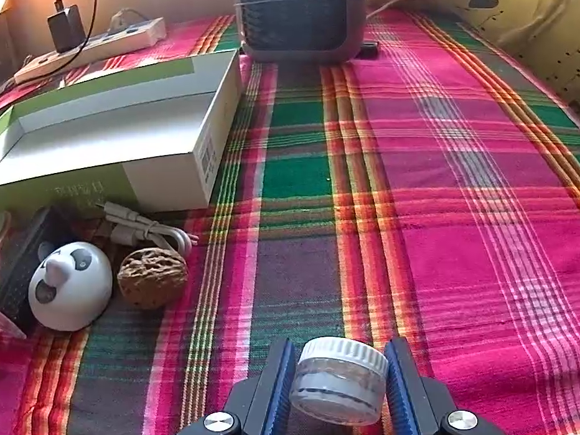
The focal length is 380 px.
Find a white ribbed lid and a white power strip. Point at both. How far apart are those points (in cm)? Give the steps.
White ribbed lid: pixel (346, 350), depth ≈ 10.2 cm
White power strip: pixel (142, 35), depth ≈ 40.1 cm
Offset across the image ≈ 40.4 cm
Depth offset = 40.1 - 10.2 = 29.9 cm
Straight-line distance = sqrt(offset across the image^2 + depth offset^2) = sqrt(40.4^2 + 29.9^2) = 50.3 cm
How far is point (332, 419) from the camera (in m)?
0.103
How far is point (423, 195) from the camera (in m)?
0.194
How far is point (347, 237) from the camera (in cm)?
17.5
